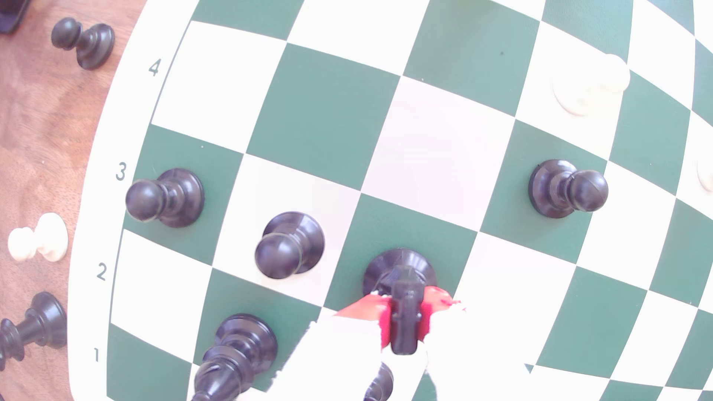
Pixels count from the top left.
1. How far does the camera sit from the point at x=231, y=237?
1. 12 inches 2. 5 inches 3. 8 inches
2
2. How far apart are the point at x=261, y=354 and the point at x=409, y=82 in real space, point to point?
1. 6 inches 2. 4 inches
2
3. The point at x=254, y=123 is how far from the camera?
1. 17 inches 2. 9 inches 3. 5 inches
3
